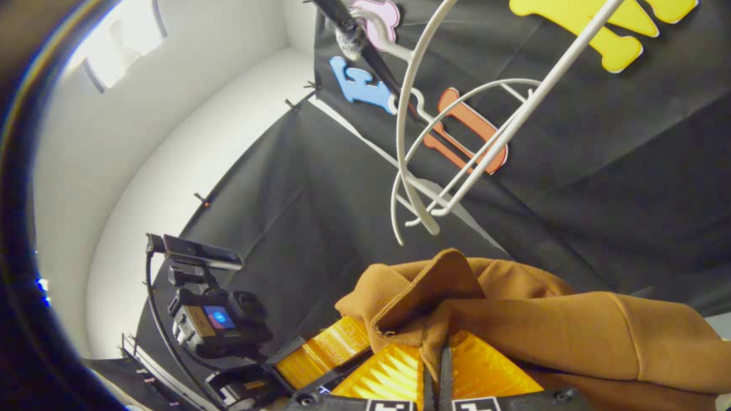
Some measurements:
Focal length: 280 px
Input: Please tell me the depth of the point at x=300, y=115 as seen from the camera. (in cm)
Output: 129.3
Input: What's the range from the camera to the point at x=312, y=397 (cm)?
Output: 6.9
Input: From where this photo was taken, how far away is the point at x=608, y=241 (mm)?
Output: 583
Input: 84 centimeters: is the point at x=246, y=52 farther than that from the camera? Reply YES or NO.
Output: YES
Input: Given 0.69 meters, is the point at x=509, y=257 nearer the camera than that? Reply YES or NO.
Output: NO
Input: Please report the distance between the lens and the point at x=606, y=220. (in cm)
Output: 54.7
